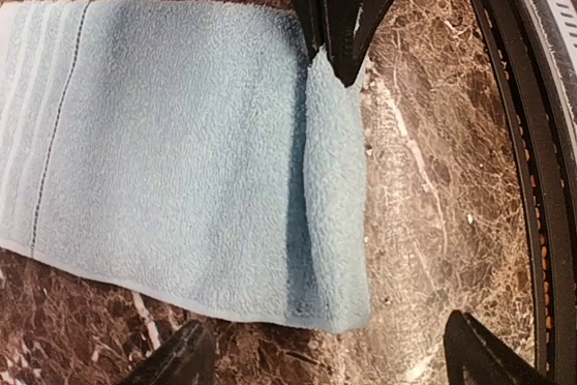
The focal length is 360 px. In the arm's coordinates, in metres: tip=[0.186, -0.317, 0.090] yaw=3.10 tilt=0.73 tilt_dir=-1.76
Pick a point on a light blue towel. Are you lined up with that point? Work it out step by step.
Light blue towel: at (182, 164)
Going straight down, the gripper lands at: (313, 308)
Error right in the image ~ -0.063 m
Error up in the image ~ 0.067 m
Image right, in the arm's axes = (cos(yaw), sin(yaw)) = (cos(3.10), sin(3.10)) = (-0.999, 0.042)
Image up, in the arm's axes = (-sin(yaw), cos(yaw)) = (-0.042, -0.999)
Move = error right * image right + error up * image up = -0.063 * (-0.999, 0.042) + 0.067 * (-0.042, -0.999) = (0.060, -0.070) m
Goal = tip + move = (0.186, -0.317) + (0.060, -0.070) = (0.246, -0.387) m
Length of the move = sqrt(0.060**2 + (-0.070)**2) = 0.092 m
Lined up (within 0.02 m)? 0.092 >= 0.02, so no
